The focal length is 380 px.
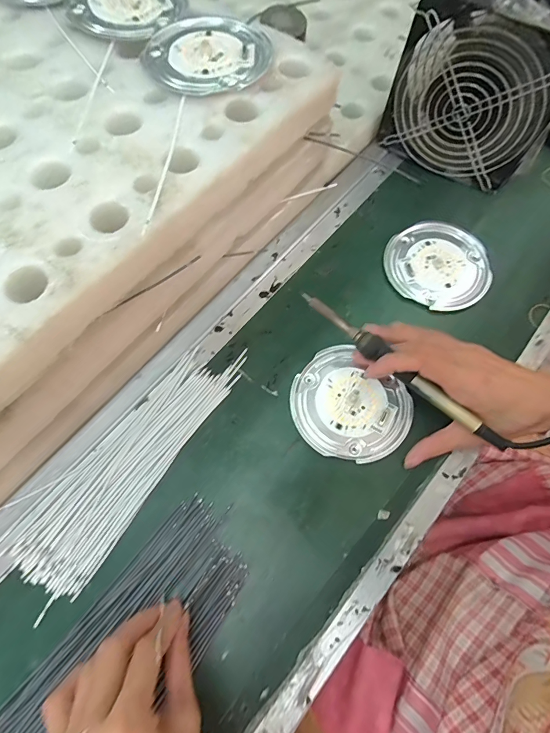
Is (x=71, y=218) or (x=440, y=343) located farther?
(x=440, y=343)

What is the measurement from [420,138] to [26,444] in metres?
0.49

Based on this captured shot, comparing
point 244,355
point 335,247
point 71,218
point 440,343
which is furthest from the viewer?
point 335,247

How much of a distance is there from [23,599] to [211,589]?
14.5 cm

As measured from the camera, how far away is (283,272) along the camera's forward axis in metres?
0.40

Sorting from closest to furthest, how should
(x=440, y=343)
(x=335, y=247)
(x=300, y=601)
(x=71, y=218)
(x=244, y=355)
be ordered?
(x=71, y=218) → (x=300, y=601) → (x=440, y=343) → (x=244, y=355) → (x=335, y=247)

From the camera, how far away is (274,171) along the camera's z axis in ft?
1.11

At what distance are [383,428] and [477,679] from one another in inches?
7.62

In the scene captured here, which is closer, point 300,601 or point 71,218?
point 71,218

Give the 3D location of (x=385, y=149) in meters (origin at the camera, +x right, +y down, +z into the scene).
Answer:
(0.131, -0.258, 0.451)

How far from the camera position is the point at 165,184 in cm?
26.5

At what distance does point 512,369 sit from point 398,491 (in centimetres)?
13.6

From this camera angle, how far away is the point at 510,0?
298mm

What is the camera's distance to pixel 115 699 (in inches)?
8.23

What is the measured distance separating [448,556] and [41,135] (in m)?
0.52

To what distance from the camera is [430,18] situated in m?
0.33

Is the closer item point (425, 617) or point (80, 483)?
point (80, 483)

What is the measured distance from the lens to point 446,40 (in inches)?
13.15

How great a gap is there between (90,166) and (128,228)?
6.5cm

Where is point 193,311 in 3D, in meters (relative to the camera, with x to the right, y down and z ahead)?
(-0.080, -0.054, 0.373)

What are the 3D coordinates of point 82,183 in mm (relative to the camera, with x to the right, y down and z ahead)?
(-135, -128, 266)

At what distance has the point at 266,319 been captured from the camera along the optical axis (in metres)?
0.38

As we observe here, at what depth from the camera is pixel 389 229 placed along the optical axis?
0.42 metres
